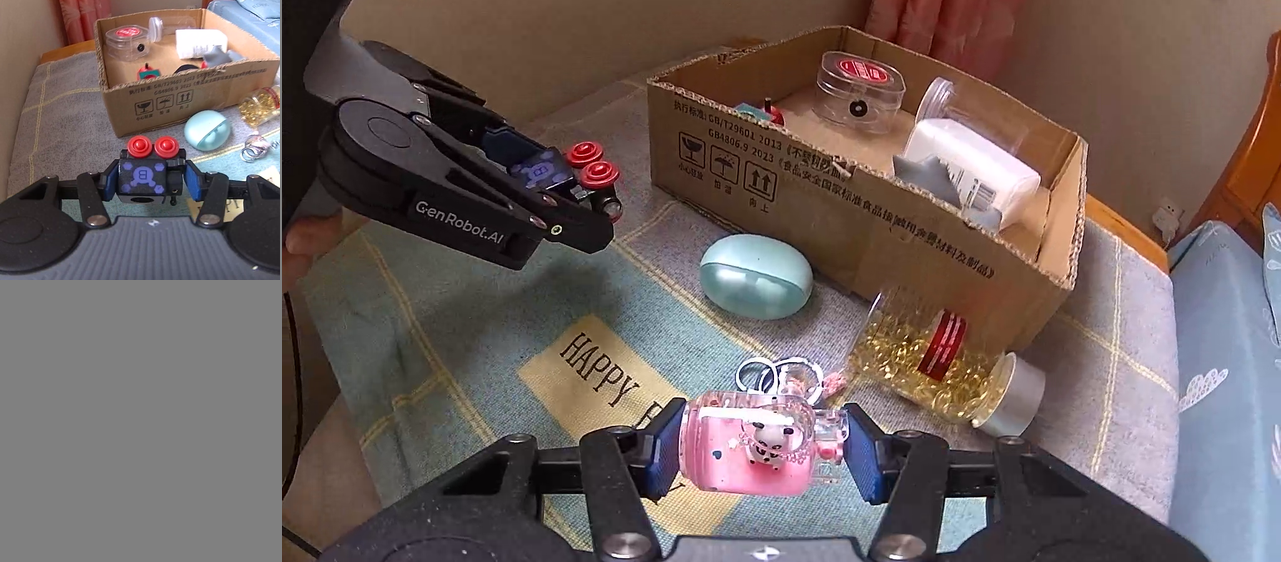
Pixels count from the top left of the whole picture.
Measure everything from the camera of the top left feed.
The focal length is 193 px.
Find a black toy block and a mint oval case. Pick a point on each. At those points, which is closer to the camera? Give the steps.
Black toy block: at (141, 177), depth ≈ 12.7 cm
Mint oval case: at (207, 133), depth ≈ 21.5 cm
Compare the depths: 12.7 < 21.5
Closer: black toy block
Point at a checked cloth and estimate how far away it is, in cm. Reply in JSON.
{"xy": [57, 125], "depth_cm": 25.1}
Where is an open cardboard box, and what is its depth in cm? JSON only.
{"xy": [181, 100], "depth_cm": 22.2}
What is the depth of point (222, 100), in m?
0.247
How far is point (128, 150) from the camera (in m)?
0.139
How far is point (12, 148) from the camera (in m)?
0.233
